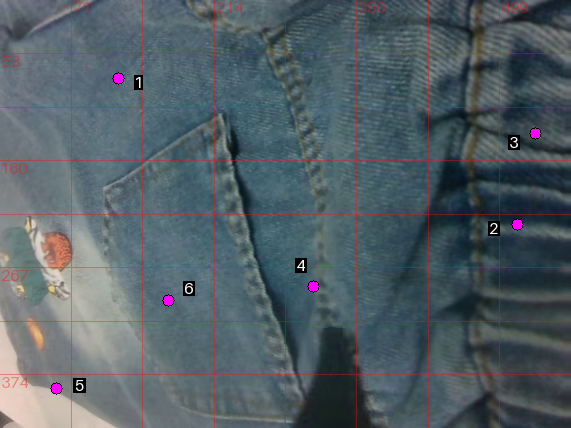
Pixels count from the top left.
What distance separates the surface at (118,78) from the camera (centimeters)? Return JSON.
{"result_cm": 22.8}
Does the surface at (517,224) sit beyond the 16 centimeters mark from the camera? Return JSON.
{"result": false}
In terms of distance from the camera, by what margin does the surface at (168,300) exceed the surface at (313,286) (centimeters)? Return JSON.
{"result_cm": 7.8}
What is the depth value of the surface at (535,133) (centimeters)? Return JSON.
{"result_cm": 11.7}
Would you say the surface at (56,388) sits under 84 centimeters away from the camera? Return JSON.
{"result": true}
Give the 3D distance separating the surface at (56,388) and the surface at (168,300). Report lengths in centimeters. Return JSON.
{"result_cm": 24.7}
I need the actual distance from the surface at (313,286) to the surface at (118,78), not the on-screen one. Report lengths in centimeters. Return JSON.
{"result_cm": 12.4}
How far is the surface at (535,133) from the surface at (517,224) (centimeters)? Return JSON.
{"result_cm": 2.0}
